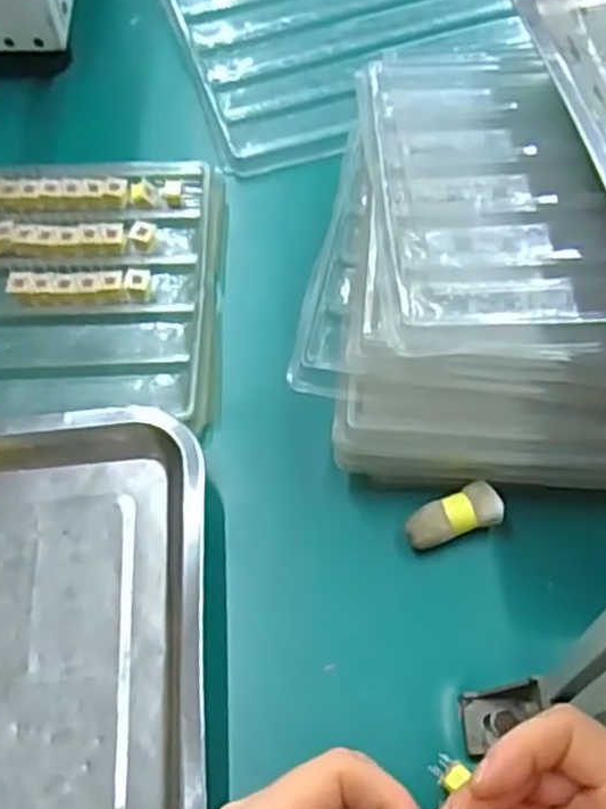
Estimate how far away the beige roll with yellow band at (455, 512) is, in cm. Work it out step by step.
Edges: (405, 535), (501, 497)
True size ≈ 5.4 cm
Apparent size = √((501 − 405)² + (535 − 497)²) = 103 px
Focal length ≈ 790 px
Depth = focal length × true size / apparent size = 790 × 5.4 / 103 = 41.4 cm
